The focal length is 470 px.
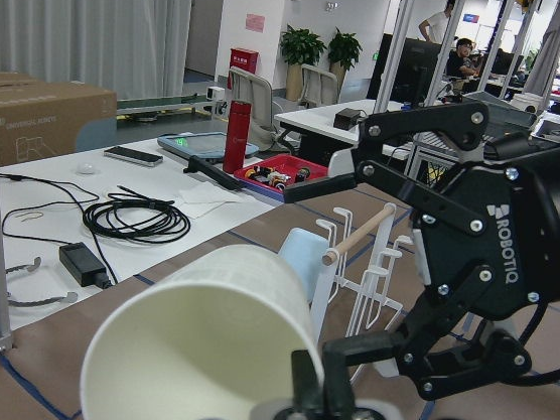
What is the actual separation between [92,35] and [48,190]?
3174 millimetres

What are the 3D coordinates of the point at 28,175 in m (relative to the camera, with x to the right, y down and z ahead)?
(-0.642, -0.087, 1.205)

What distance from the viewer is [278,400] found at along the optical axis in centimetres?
19.0

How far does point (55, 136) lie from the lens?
9.575 feet

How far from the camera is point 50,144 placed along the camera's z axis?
2.904 metres

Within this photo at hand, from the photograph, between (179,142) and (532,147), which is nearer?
(532,147)

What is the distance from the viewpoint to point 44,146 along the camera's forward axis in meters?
2.871

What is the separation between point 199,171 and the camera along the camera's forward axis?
1408 millimetres

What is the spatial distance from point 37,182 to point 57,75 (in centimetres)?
295.3

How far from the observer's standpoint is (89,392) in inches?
5.85

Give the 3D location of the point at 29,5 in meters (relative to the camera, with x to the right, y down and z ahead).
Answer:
(-1.783, -1.458, 3.358)

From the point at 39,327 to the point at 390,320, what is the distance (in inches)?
20.20

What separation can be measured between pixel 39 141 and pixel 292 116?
1.571 m

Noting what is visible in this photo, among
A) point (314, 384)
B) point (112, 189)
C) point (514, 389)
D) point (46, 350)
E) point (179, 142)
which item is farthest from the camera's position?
point (179, 142)

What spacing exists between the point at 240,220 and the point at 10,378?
701 mm

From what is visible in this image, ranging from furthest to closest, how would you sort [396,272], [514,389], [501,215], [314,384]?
[396,272]
[514,389]
[501,215]
[314,384]

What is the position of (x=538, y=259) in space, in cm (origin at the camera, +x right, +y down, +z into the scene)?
(12.1, 2.3, 21.7)

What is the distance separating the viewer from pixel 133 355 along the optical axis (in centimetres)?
17.4

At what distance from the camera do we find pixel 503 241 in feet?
0.741

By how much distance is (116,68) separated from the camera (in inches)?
162.61

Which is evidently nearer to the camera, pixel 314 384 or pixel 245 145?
pixel 314 384

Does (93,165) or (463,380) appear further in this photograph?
(93,165)

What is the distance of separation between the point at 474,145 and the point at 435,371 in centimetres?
12.2
